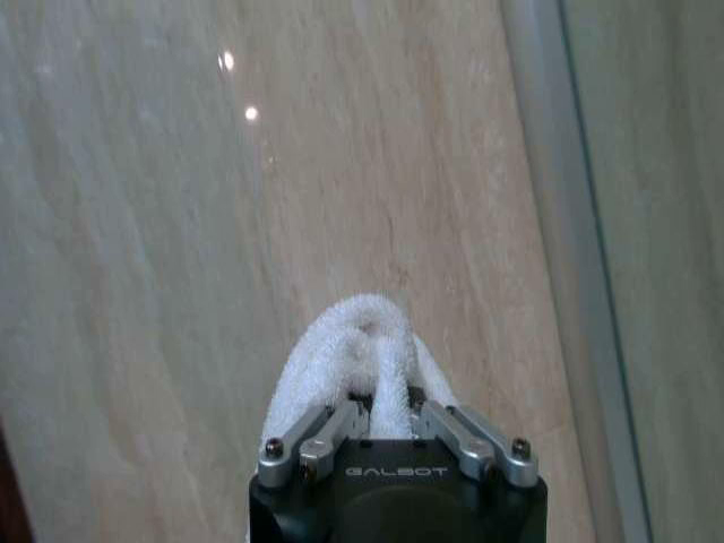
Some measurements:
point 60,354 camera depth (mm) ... 301
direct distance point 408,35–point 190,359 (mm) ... 282
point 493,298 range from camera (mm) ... 335
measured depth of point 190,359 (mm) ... 311
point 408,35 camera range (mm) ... 319
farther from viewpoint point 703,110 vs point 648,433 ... point 703,110
